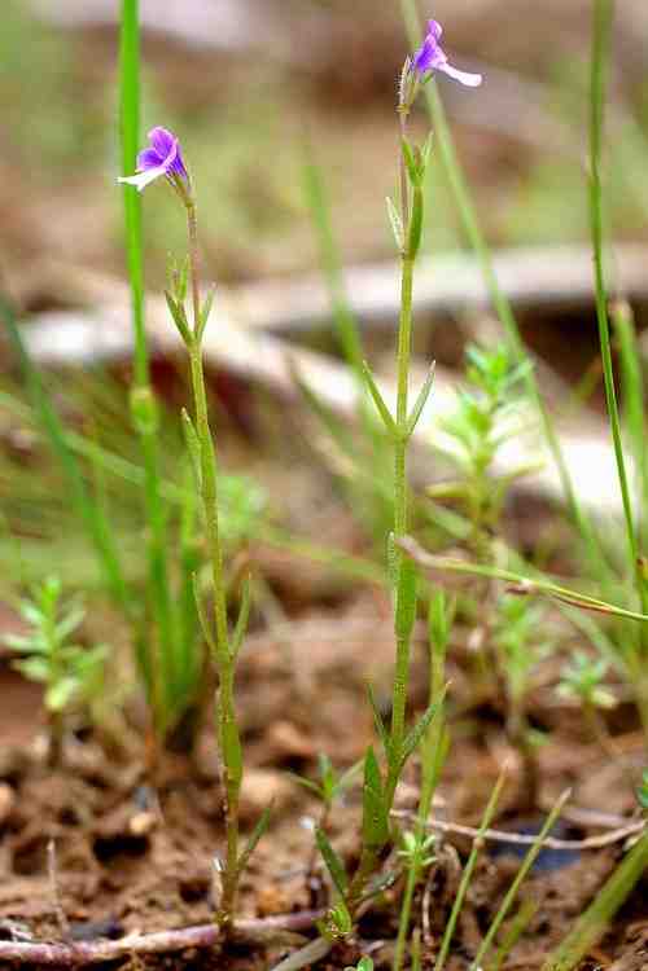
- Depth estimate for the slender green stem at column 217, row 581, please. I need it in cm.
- The camera is 23.1 cm from the slender green stem at column 217, row 581.
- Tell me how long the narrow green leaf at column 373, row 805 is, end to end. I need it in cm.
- It measures roughly 1.5 cm.
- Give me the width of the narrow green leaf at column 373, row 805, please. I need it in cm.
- Best guess: 0.3 cm.
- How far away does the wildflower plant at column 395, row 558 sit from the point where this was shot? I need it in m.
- It's 0.232 m away.
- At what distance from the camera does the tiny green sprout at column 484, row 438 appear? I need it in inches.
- It's about 10.9 in away.
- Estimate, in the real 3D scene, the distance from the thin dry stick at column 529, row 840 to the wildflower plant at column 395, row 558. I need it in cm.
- Roughly 5.1 cm.
